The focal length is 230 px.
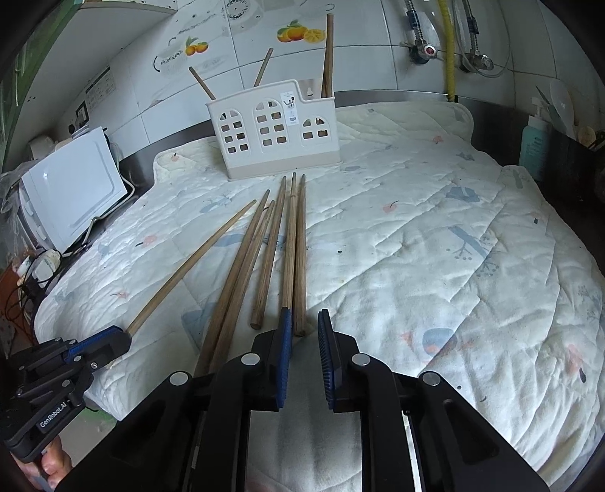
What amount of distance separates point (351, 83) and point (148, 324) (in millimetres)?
523

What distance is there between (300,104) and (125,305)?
1.070ft

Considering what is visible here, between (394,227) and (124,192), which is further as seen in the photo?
(124,192)

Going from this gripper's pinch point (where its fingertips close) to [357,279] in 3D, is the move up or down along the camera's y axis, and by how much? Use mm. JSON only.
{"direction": "up", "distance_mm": 22}

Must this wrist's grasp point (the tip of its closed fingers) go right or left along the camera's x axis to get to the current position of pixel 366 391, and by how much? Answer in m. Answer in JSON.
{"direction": "right", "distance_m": 0.020}

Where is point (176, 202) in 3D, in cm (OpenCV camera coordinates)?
(-21.4, -9.3, 34.8)

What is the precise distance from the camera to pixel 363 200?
231 mm

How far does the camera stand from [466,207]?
189 mm

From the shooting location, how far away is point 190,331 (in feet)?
0.46

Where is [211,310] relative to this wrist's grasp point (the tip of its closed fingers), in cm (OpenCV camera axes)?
(-6.5, 0.1, 2.4)

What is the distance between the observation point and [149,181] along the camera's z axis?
1.901 ft

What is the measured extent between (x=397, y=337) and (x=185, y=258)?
0.20 m

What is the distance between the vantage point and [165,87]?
0.40 meters

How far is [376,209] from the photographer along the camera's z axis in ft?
0.70

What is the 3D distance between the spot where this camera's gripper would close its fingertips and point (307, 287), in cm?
3.0

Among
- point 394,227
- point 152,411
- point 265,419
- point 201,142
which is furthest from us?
point 201,142

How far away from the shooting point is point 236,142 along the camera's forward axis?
1.054 ft

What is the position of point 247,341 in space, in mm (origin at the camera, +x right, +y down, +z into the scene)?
(-32, 50, 129)

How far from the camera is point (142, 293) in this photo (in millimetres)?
181

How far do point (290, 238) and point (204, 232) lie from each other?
0.11m

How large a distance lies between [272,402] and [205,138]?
559 mm

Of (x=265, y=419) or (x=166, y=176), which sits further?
(x=166, y=176)

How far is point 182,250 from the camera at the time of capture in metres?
0.22

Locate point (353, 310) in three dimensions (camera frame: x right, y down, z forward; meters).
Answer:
(0.031, 0.031, 0.134)

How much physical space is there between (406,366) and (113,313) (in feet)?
0.80

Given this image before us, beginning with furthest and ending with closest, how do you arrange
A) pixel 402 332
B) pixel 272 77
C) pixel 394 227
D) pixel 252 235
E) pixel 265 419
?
pixel 272 77, pixel 252 235, pixel 394 227, pixel 402 332, pixel 265 419

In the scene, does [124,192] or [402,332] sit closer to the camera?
[402,332]
